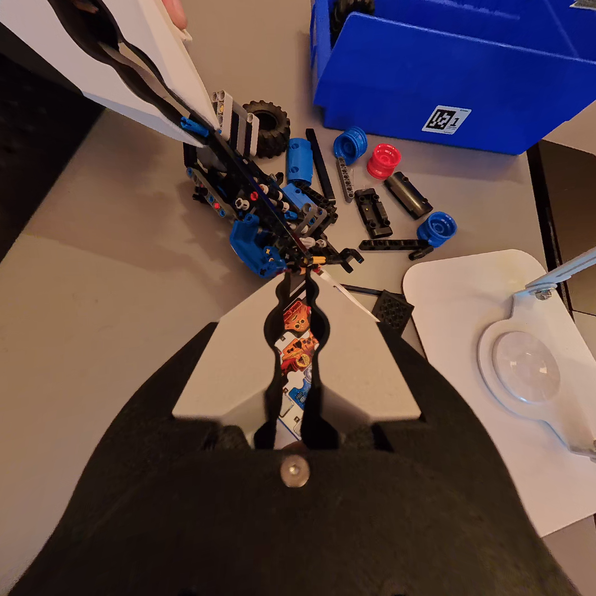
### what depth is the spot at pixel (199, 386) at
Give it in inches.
About 2.8 in from the camera.

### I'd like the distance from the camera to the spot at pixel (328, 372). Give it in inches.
Close to 2.9 in.

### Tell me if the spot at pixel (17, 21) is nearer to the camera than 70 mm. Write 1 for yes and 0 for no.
0

